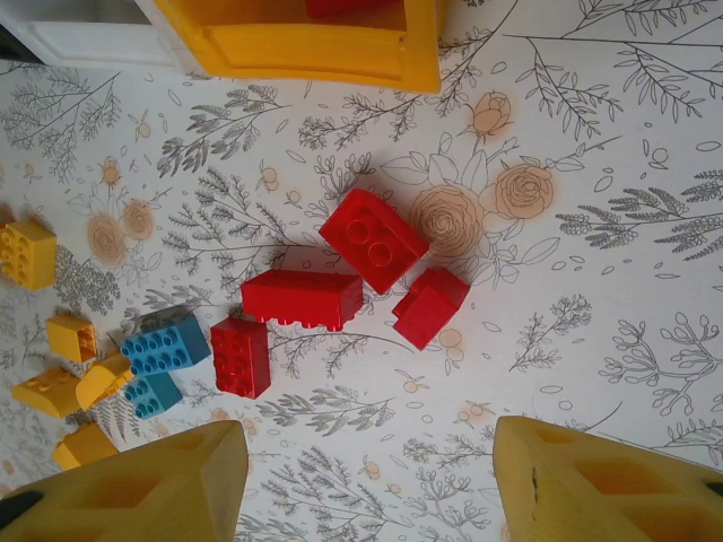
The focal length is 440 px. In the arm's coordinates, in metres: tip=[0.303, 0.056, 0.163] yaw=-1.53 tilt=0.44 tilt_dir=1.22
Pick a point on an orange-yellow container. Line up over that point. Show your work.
Orange-yellow container: at (382, 45)
Where the gripper would land: (484, 265)
Error right in the image ≈ -0.038 m
Error up in the image ≈ 0.099 m
Image right, in the arm's axes = (cos(yaw), sin(yaw)) = (cos(-1.53), sin(-1.53)) = (0.041, -0.999)
Image up, in the arm's axes = (-sin(yaw), cos(yaw)) = (0.999, 0.041)
Move = error right * image right + error up * image up = -0.038 * (0.041, -0.999) + 0.099 * (0.999, 0.041) = (0.097, 0.042) m
New position = tip + move = (0.303, 0.056) + (0.097, 0.042) = (0.400, 0.098) m
Length of the move = sqrt(0.097^2 + 0.042^2) = 0.106 m
Lined up to begin with (within 0.02 m)? 0.106 >= 0.02, so no
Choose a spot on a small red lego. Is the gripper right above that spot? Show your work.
Small red lego: at (435, 296)
Where the gripper would land: (484, 265)
Error right in the image ≈ -0.018 m
Error up in the image ≈ -0.009 m
Image right, in the arm's axes = (cos(yaw), sin(yaw)) = (cos(-1.53), sin(-1.53)) = (0.041, -0.999)
Image up, in the arm's axes = (-sin(yaw), cos(yaw)) = (0.999, 0.041)
Move = error right * image right + error up * image up = -0.018 * (0.041, -0.999) + (-0.009) * (0.999, 0.041) = (-0.010, 0.018) m
New position = tip + move = (0.303, 0.056) + (-0.010, 0.018) = (0.293, 0.074) m
Length of the move = sqrt((-0.010)^2 + 0.018^2) = 0.021 m
Lined up (within 0.02 m)? 0.021 >= 0.02, so no
